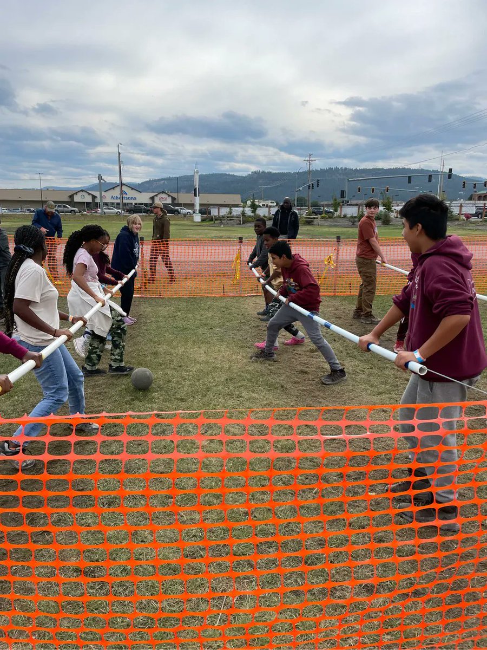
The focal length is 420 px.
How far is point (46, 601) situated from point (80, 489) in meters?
1.02

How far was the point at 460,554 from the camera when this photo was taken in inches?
111

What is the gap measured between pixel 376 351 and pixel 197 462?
6.04ft

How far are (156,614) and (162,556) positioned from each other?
0.48 m

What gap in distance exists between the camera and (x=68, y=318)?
13.8 ft

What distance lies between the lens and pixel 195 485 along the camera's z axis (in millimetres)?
3471

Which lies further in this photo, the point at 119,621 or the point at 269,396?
the point at 269,396

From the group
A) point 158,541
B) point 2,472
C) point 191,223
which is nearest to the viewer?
point 158,541

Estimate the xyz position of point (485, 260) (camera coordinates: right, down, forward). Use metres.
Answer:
(8.58, -2.27, 14.84)

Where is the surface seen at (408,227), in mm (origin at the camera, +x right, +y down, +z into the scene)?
(1128, -667, 2859)

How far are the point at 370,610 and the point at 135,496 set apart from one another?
6.18 ft

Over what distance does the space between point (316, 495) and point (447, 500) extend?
948 mm

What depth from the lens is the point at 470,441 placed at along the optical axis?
163 inches

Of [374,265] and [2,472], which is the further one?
[374,265]

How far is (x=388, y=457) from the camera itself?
3934 mm

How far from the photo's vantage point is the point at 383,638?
7.47ft

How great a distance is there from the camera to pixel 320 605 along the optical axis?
2.44m

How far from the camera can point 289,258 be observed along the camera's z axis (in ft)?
17.8

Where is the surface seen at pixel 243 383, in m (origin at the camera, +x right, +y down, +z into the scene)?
(0.00, 0.77, 5.54)

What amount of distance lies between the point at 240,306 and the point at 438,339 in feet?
24.4

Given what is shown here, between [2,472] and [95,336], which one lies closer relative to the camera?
[2,472]

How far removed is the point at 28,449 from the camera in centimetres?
398

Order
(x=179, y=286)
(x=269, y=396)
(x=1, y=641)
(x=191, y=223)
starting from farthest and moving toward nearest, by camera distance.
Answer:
1. (x=191, y=223)
2. (x=179, y=286)
3. (x=269, y=396)
4. (x=1, y=641)
